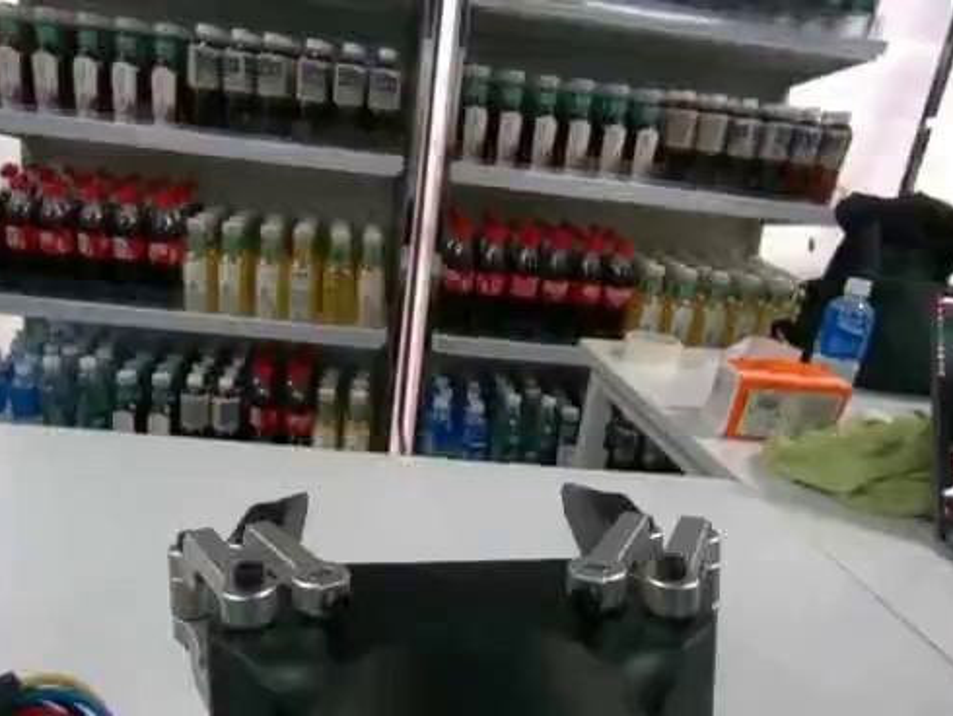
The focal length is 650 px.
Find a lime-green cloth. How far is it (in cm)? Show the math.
Pixel: (864, 462)
Edges: (849, 421), (849, 504)
Size in the image = 504 - 421 = 83 px
Real size ≈ 9.3 cm
Depth = focal length · real size / size in the image = 650 · 9.3 / 83 = 72.8 cm
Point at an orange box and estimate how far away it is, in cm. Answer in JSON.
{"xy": [776, 395], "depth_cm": 80.9}
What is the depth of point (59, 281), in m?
1.329
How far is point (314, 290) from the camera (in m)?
1.355
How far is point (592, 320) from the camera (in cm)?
143.5
